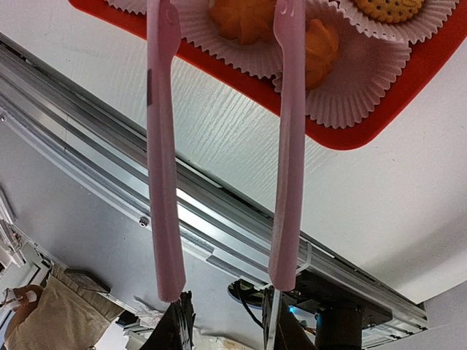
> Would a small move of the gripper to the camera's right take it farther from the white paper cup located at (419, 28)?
No.
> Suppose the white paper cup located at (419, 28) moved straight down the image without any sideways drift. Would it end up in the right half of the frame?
Yes.
